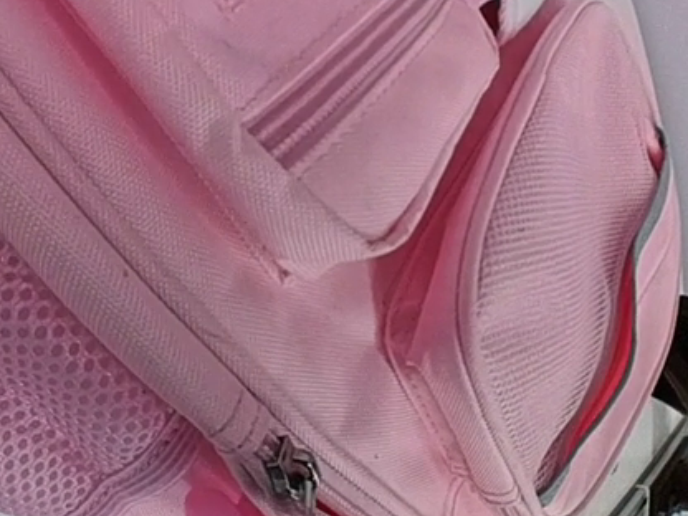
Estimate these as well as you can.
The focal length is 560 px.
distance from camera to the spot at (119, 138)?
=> The camera is 9.8 centimeters from the spot at (119, 138).
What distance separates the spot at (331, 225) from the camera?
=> Estimated at 12.8 centimeters.
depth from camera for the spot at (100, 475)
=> I'd say 11.2 centimeters.
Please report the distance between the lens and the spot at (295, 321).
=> Its depth is about 12.6 centimeters.
